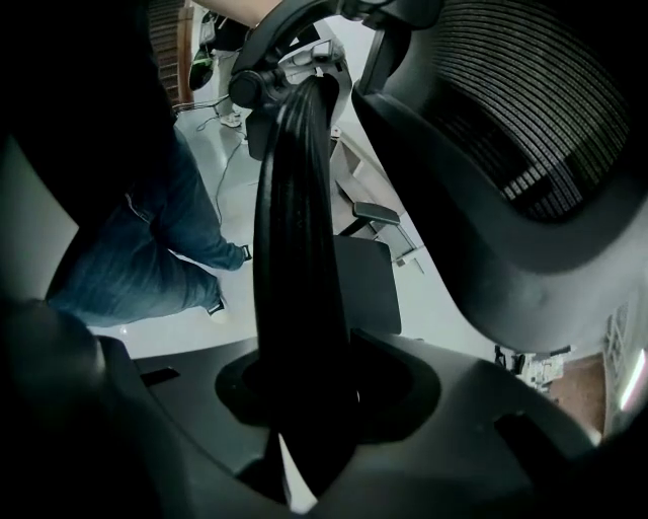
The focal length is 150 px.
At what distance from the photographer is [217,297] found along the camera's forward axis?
2.617 feet

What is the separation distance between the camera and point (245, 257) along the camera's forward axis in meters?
0.993

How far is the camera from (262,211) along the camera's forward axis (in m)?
0.065

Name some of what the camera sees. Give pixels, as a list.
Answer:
- rail (293, 223)
- mesh (528, 133)

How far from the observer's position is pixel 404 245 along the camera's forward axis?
2.828 feet

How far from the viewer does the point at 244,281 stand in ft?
3.145

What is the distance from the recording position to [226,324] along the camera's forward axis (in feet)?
2.670

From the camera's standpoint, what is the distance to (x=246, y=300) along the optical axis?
919 millimetres

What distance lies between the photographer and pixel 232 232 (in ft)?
3.356
